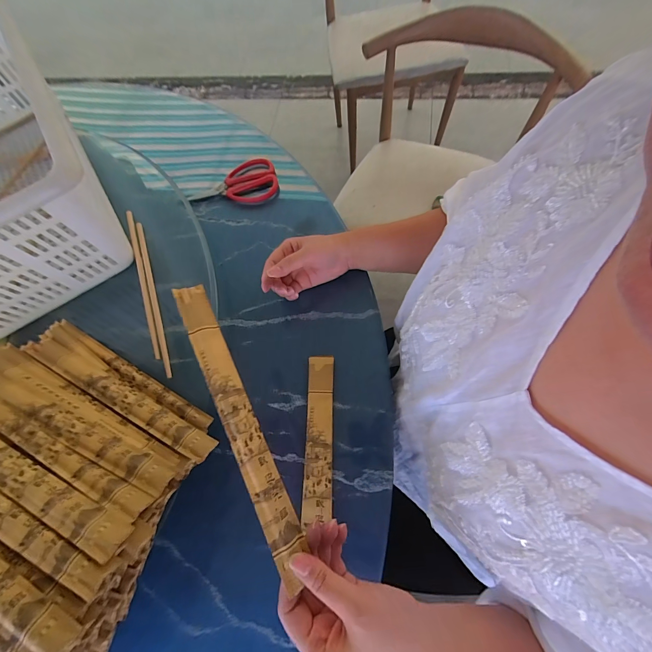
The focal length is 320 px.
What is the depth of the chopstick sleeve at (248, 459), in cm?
27.7
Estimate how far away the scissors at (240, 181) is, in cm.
54.7
